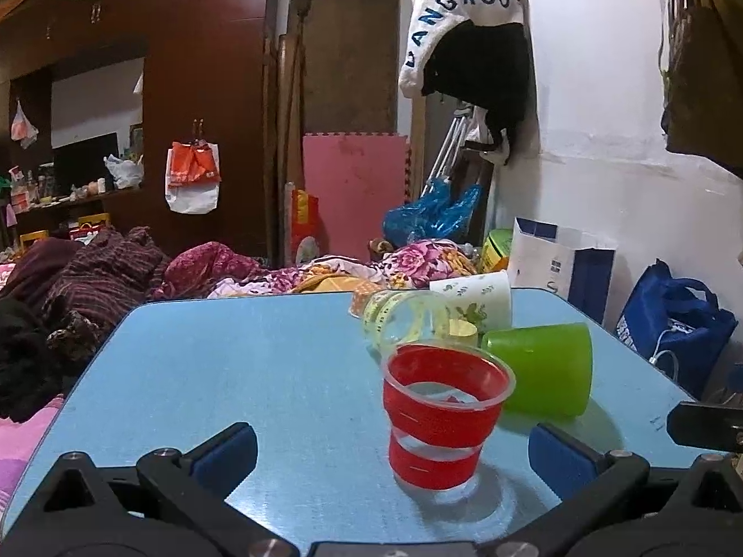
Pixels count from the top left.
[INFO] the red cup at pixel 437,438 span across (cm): 6
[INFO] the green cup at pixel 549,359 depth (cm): 31
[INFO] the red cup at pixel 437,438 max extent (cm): 9
